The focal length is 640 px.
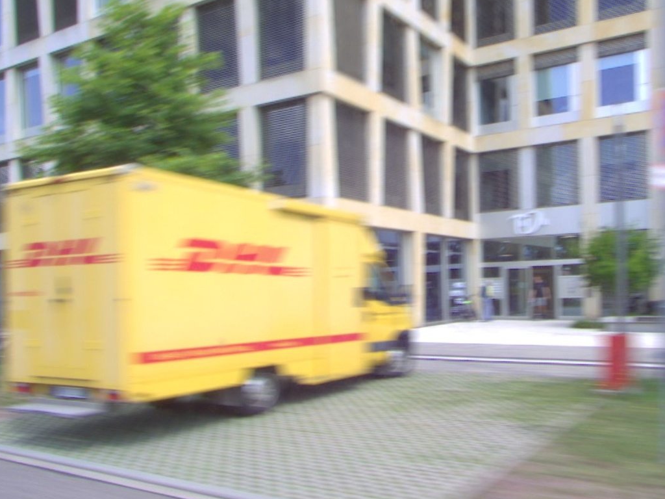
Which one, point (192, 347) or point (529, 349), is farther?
point (529, 349)

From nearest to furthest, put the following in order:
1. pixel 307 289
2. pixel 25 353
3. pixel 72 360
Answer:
1. pixel 72 360
2. pixel 25 353
3. pixel 307 289

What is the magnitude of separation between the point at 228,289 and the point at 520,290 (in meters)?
27.1

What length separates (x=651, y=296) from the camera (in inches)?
934

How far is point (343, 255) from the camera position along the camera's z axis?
32.3 feet

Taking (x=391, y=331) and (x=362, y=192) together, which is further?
(x=362, y=192)

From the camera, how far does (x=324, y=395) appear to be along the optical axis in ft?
30.6

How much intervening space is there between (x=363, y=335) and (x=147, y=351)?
4.11 m

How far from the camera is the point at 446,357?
13.5m

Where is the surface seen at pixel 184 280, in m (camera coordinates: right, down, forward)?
(-1.62, 0.34, 7.34)

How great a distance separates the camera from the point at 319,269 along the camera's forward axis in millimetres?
9407

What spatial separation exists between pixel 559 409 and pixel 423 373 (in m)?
4.11

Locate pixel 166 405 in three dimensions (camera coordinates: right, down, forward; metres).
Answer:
(-2.27, 2.09, 9.07)

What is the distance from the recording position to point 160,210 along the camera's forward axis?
23.5ft

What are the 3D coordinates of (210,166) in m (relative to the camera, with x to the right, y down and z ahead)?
(-2.47, -1.64, 13.88)

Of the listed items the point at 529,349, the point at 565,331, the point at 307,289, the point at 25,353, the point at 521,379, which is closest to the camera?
the point at 25,353

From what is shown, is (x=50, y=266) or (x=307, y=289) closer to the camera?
(x=50, y=266)

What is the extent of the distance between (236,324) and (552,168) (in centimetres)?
2170

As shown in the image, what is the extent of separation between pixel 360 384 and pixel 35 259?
5035 millimetres

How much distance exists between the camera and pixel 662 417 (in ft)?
21.7

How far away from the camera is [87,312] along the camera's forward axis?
279 inches

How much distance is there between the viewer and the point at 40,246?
757cm

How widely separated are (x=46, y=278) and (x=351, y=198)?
14.3 m
